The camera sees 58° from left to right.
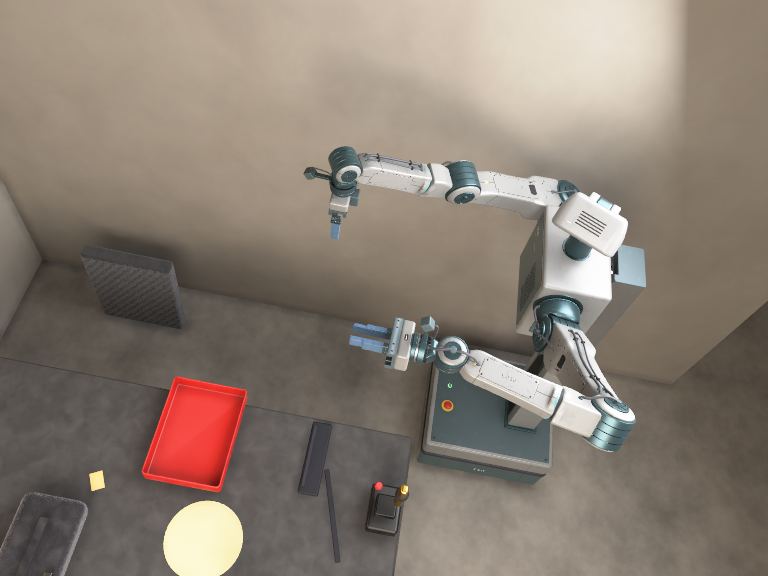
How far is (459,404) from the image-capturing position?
2.827 meters

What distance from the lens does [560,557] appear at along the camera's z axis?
9.226 ft

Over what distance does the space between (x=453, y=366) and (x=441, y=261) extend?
1.316 meters

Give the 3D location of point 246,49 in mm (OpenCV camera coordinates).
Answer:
(-401, -695, 2034)

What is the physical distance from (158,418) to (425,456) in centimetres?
117.8

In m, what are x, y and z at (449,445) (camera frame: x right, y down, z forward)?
(0.256, 0.616, 2.730)

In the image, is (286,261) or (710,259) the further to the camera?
(286,261)

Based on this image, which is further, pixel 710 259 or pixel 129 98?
pixel 710 259

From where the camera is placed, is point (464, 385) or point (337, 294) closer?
point (464, 385)

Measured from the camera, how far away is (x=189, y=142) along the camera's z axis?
240.7 cm

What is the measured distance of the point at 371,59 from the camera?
1995 mm

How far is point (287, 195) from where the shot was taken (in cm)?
256.5

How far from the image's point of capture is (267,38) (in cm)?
199.0

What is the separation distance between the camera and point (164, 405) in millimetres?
2081

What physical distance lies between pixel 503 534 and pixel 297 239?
4.775 feet

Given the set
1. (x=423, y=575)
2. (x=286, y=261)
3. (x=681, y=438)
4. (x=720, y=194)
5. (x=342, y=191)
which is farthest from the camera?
(x=681, y=438)

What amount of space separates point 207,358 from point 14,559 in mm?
1383

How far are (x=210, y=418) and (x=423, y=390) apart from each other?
1.260 meters

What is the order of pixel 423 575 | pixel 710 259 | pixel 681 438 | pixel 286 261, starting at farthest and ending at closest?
pixel 681 438
pixel 286 261
pixel 423 575
pixel 710 259

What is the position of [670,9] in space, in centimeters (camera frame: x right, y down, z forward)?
(70.9, -69.0, 172.8)

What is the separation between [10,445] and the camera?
6.442ft

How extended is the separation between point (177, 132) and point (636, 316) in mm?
1923

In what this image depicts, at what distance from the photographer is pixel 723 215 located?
2.302m
